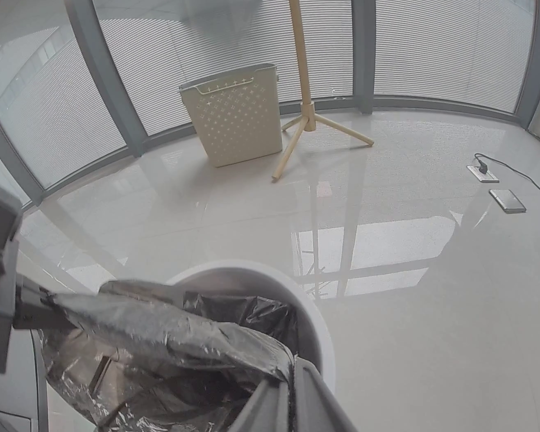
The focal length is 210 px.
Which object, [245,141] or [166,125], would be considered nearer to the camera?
[245,141]

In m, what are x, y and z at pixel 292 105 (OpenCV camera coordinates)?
(0.125, -0.664, 1.219)

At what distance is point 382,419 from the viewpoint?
228 millimetres

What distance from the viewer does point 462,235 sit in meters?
0.461

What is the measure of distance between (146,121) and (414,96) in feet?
5.843

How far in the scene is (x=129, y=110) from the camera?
1.219m

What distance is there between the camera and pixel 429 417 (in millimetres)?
203

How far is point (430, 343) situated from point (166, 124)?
5.603 feet

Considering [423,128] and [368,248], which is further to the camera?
[423,128]

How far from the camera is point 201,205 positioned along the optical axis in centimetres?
76.1

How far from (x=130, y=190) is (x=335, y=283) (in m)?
1.069

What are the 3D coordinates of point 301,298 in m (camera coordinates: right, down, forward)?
(0.030, 0.077, 0.188)

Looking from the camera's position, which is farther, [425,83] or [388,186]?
[425,83]

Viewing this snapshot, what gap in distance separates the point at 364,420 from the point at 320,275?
31.6 cm

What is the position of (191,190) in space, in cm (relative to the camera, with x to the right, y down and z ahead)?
(-31.7, -10.7, 85.0)

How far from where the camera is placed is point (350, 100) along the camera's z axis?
1.181 metres

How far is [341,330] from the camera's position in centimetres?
36.8

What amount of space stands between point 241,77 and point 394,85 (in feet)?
3.142

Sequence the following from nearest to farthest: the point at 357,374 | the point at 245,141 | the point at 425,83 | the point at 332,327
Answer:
the point at 357,374
the point at 332,327
the point at 245,141
the point at 425,83

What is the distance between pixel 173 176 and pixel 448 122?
1.557m

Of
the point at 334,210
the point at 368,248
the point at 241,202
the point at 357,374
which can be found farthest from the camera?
the point at 241,202

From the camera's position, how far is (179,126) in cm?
134.9

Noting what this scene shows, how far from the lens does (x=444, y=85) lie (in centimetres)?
106.4
